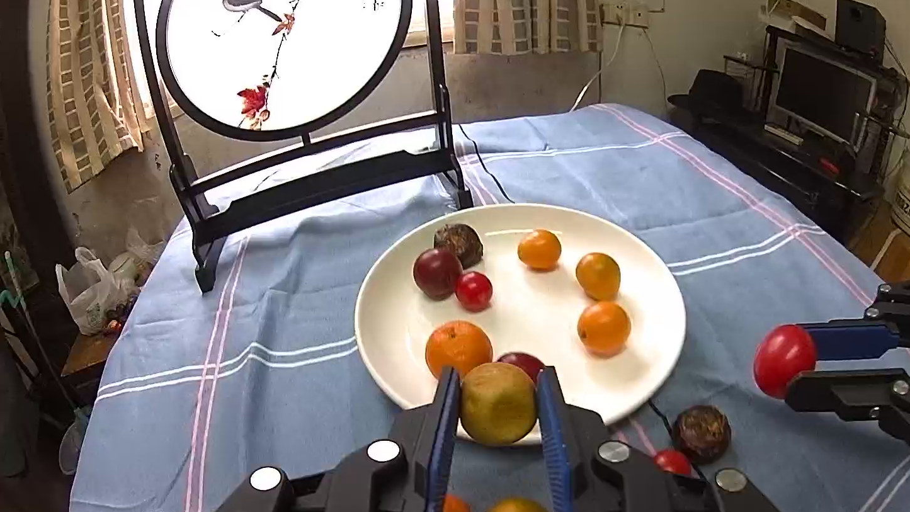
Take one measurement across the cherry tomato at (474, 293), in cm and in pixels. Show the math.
Actual size ~ 3.3 cm
Edges: (474, 271), (474, 312)
Size in the image = 312 - 271 = 41 px
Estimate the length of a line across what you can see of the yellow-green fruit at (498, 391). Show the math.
Actual size ~ 2.7 cm
Edges: (498, 362), (498, 446)
Size in the image = 446 - 362 = 84 px
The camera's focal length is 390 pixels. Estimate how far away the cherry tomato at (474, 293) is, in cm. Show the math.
Depth = focal length * actual size / size in the image = 390 * 3.3 / 41 = 31.4 cm
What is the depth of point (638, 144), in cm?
60.6
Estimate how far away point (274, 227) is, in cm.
45.3
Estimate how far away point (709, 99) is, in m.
1.08
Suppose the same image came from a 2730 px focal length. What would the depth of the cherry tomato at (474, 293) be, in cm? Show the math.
Depth = focal length * actual size / size in the image = 2730 * 3.3 / 41 = 219.7 cm
